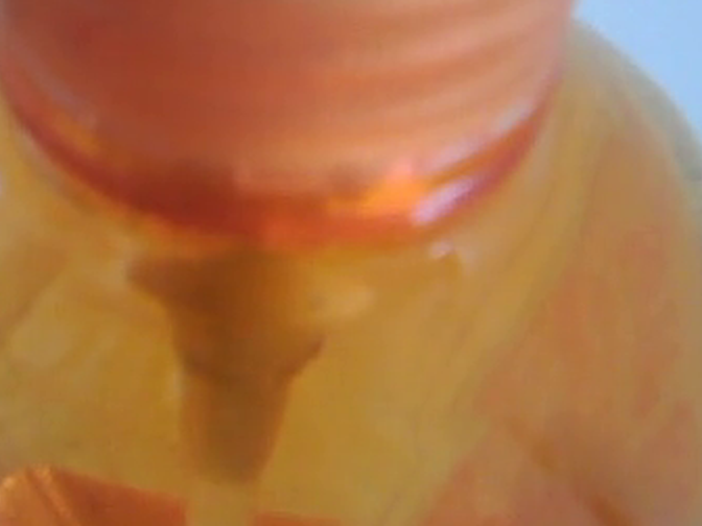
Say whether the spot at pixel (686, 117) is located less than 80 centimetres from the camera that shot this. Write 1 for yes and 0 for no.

1

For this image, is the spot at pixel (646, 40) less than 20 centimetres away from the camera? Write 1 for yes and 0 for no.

0

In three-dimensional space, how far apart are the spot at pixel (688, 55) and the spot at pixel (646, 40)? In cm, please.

1.6

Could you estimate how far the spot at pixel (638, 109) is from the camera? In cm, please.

42.3

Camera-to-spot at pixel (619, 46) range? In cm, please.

40.8

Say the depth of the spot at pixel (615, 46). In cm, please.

41.0

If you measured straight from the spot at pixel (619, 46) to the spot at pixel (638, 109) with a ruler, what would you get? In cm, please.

2.9

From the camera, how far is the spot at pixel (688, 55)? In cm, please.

40.0

